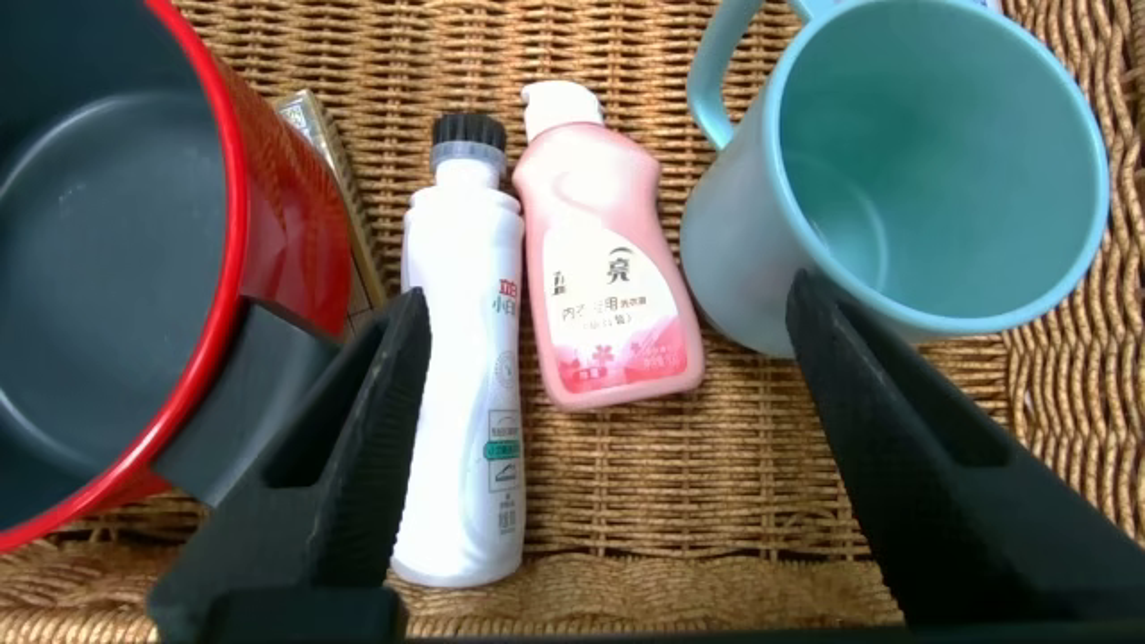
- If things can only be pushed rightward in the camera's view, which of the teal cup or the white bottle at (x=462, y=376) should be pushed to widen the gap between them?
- The teal cup.
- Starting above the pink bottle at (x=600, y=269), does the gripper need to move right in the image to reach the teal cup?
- Yes.
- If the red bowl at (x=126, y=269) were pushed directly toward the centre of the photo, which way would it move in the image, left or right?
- Right.
